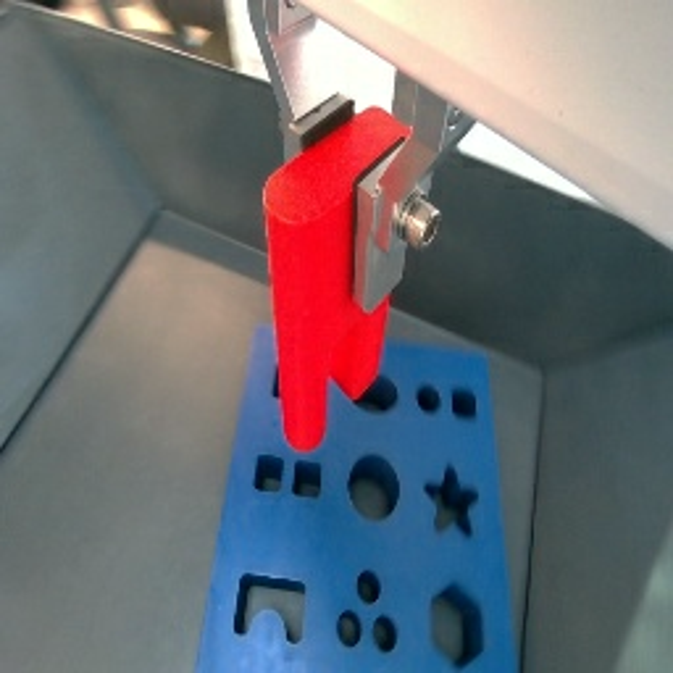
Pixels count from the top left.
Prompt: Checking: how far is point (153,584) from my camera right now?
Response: 35.3cm

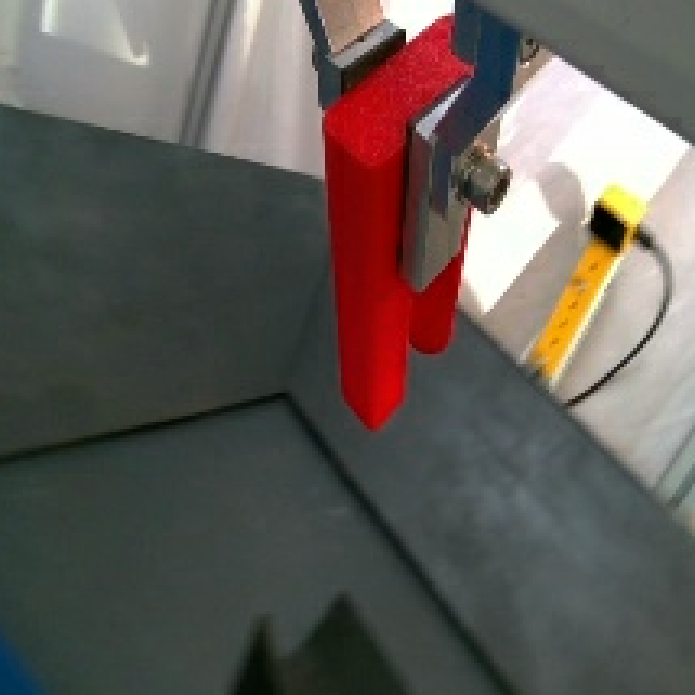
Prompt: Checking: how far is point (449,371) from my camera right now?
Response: 57.9cm

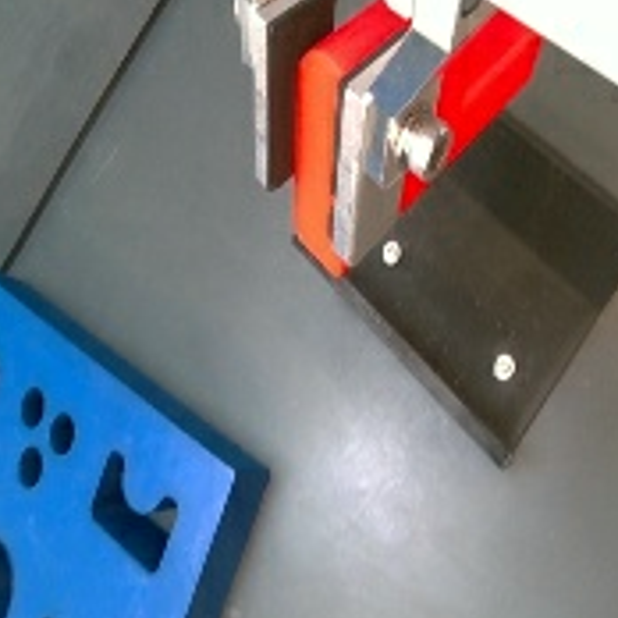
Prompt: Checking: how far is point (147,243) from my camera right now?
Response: 37.9cm

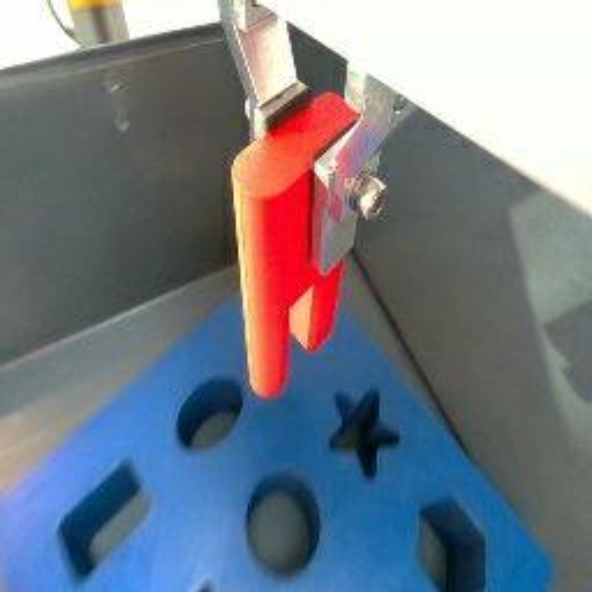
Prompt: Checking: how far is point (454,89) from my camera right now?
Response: 6.4cm

